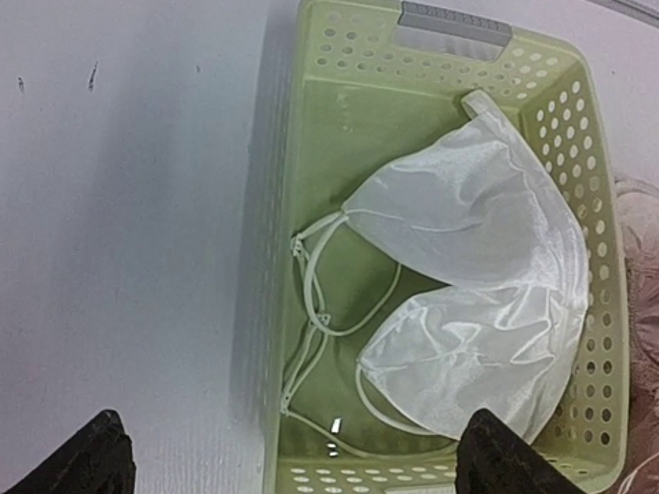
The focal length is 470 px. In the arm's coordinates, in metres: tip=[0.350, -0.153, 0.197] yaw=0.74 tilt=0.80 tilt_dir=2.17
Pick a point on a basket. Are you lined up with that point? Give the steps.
Basket: at (374, 99)
Where the gripper would land if lowered straight down: (251, 390)
Gap right in the picture ≈ 0.084 m
Gap up in the picture ≈ 0.203 m
Picture right, in the arm's axes = (cos(yaw), sin(yaw)) = (cos(0.74), sin(0.74)) = (0.738, 0.674)
Picture up, in the arm's axes = (-sin(yaw), cos(yaw)) = (-0.674, 0.738)
Move = gap right × picture right + gap up × picture up = 0.084 × (0.738, 0.674) + 0.203 × (-0.674, 0.738) = (-0.075, 0.206) m
New position = tip + move = (0.350, -0.153) + (-0.075, 0.206) = (0.275, 0.053) m
Distance to move = √((-0.075)² + 0.206²) = 0.219 m
Lined up (within 0.02 m)? 0.219 ≥ 0.02, so no
